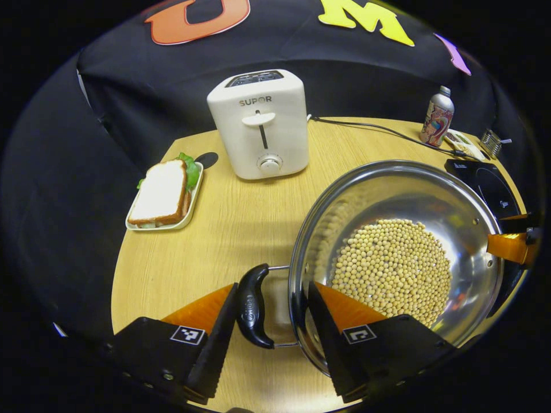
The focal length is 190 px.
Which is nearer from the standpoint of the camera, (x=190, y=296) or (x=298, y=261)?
(x=298, y=261)

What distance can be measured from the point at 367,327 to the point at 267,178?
252 mm

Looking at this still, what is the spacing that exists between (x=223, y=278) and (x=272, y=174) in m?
0.168

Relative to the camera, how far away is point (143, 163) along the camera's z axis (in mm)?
482

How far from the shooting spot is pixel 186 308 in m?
0.092

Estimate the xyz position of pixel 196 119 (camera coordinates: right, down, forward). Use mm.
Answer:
(-220, -275, 422)

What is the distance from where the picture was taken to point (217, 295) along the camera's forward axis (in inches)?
4.60

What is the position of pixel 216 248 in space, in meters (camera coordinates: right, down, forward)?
(-0.073, 0.059, 0.213)

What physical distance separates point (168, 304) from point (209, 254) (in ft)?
0.313

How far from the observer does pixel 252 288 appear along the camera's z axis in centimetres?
12.6

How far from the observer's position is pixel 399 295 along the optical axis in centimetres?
14.0

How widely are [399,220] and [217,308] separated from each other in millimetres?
221

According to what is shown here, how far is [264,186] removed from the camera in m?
0.268

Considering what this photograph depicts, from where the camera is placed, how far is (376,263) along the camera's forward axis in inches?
6.66

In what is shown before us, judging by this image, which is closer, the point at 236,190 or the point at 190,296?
the point at 190,296

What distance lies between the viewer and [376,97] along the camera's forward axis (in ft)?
1.252

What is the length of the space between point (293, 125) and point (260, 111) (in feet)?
0.149

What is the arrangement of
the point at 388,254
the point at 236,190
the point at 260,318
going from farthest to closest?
1. the point at 236,190
2. the point at 388,254
3. the point at 260,318

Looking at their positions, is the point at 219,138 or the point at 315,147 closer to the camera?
the point at 315,147

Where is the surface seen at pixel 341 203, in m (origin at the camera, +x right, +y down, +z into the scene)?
(0.063, -0.003, 0.169)

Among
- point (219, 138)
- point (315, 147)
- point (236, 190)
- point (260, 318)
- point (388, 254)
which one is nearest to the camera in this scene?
point (260, 318)

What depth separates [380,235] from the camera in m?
0.187

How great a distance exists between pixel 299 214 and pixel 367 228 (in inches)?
3.45
